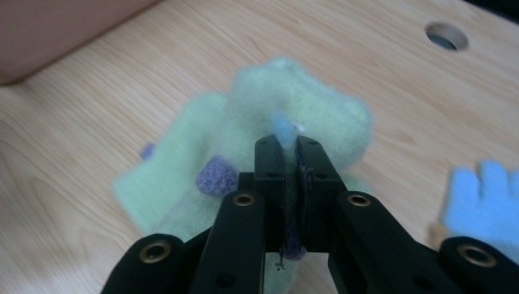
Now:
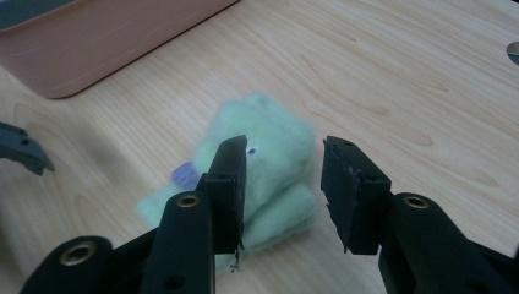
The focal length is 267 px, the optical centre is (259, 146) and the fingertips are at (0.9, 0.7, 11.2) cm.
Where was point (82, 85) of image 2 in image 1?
[27, 71]
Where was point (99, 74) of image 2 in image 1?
[45, 59]
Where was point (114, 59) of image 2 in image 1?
[61, 43]
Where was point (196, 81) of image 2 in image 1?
[147, 64]
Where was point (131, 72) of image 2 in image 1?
[80, 57]
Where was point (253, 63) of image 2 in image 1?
[203, 45]
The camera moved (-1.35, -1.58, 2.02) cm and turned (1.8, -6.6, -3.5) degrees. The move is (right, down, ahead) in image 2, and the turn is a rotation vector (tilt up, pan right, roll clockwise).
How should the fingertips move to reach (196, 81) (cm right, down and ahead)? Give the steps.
Match in image 1: (147, 64)
Lens distortion: small, but the parallax is too slight for a reliable depth
Depth by eye ≈ 24.6 cm
Right of the camera = (x − centre x) × depth ÷ focal length = (196 − 259) × 24.6 ÷ 267 = -5.8 cm
Down from the camera = (y − centre y) × depth ÷ focal length = (81 − 146) × 24.6 ÷ 267 = -6.0 cm
From the fingertips = (right, down, depth) − fingertips = (-5.8, -6.0, 24.6) − (0.9, 0.7, 11.2) = (-6.7, -6.7, 13.4) cm
Between the fingers? no
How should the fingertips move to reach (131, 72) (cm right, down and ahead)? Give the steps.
Match in image 1: (80, 57)
Lens distortion: small
Without the rotation = (80, 57) rotated by (-1.8, 6.6, 3.5) degrees = (128, 63)
Disparity in y = 63 − 72 = -9 px, too small to triangulate
Depth by eye ≈ 25.0 cm
Right of the camera = (x − centre x) × depth ÷ focal length = (131 − 259) × 25.0 ÷ 267 = -12.0 cm
Down from the camera = (y − centre y) × depth ÷ focal length = (72 − 146) × 25.0 ÷ 267 = -6.9 cm
From the fingertips = (right, down, depth) − fingertips = (-12.0, -6.9, 25.0) − (0.9, 0.7, 11.2) = (-12.9, -7.6, 13.8) cm
Between the fingers? no
